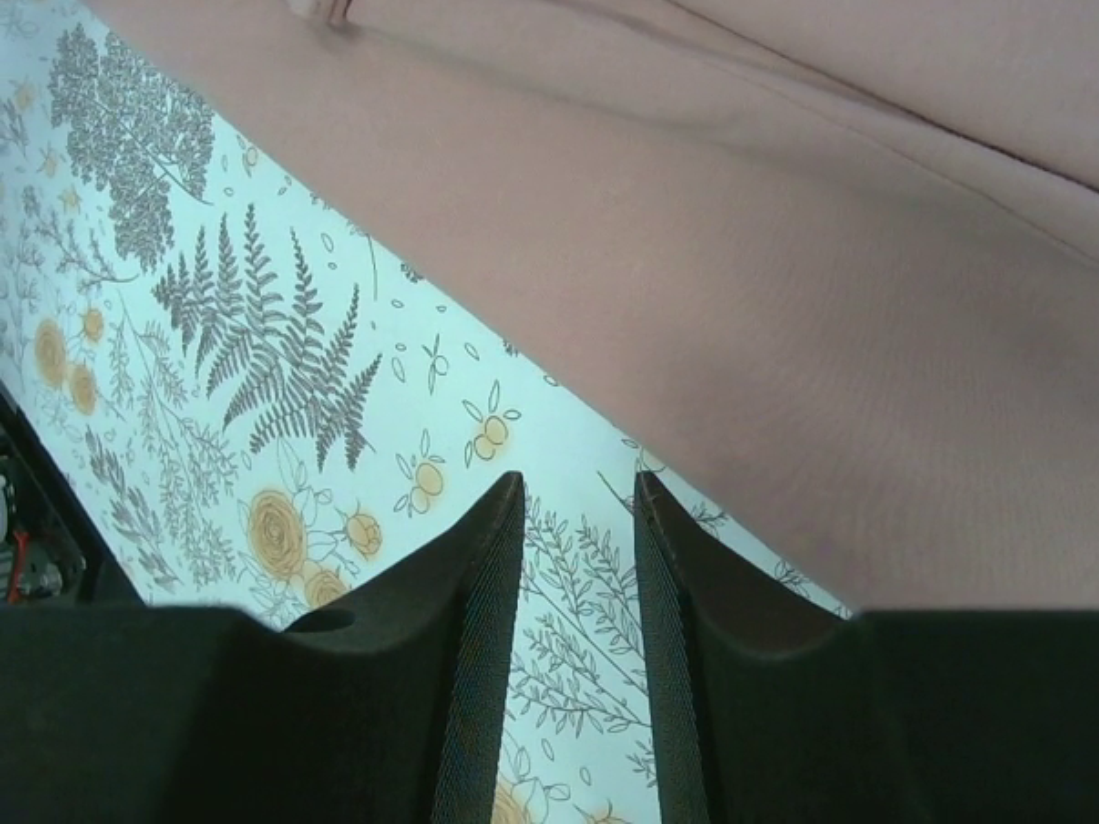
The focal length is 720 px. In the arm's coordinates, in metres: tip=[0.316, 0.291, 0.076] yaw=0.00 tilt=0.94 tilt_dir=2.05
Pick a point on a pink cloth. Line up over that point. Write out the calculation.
Pink cloth: pixel (881, 330)
Going straight down, the gripper lands at: (689, 451)
Error right in the picture ≈ 0.048 m
Error up in the picture ≈ 0.033 m
Picture right, in the arm's axes = (cos(yaw), sin(yaw)) = (cos(0.00), sin(0.00)) = (1.000, 0.000)
Picture up, in the arm's axes = (-sin(yaw), cos(yaw)) = (0.000, 1.000)
Move = error right · picture right + error up · picture up = 0.048 · (1.000, 0.000) + 0.033 · (0.000, 1.000) = (0.048, 0.033) m
Target = tip + move = (0.316, 0.291) + (0.048, 0.033) = (0.364, 0.324) m
Distance to move = √(0.048² + 0.033²) = 0.058 m
Lined up before the move (within 0.02 m)? 0.058 ≥ 0.02, so no
